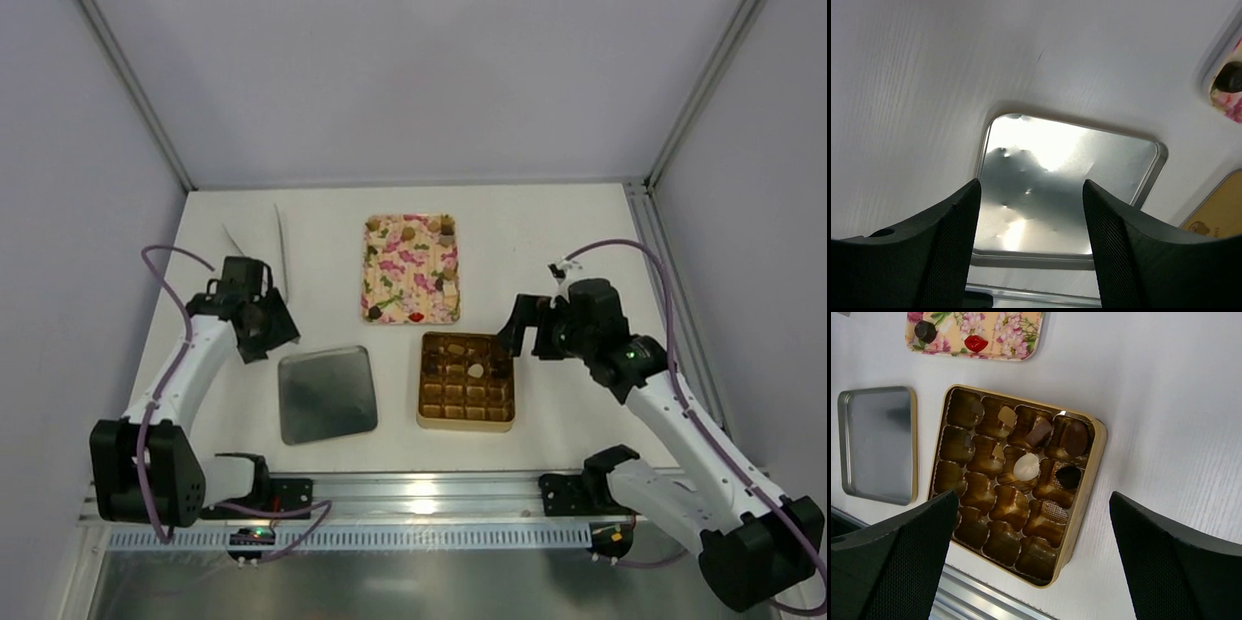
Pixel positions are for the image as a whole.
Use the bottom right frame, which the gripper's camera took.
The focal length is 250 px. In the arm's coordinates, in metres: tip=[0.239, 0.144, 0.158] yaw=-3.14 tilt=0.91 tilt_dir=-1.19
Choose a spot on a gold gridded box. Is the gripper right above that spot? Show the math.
Gold gridded box: pixel (1097, 447)
Going straight down, the gripper lands at: (1076, 481)
Offset right in the picture: about 0.018 m
Offset up in the picture: about 0.032 m
Picture right, in the arm's axes = (cos(yaw), sin(yaw)) = (cos(-3.14), sin(-3.14)) = (-1.000, -0.002)
Picture up, in the arm's axes = (-sin(yaw), cos(yaw)) = (0.002, -1.000)
Move = offset right * picture right + offset up * picture up = 0.018 * (-1.000, -0.002) + 0.032 * (0.002, -1.000) = (-0.018, -0.032) m
New position = tip + move = (0.239, 0.144) + (-0.018, -0.032) = (0.221, 0.112) m
Distance to move = sqrt((-0.018)^2 + (-0.032)^2) = 0.037 m
Lined up (within 0.02 m)? 0.037 >= 0.02, so no
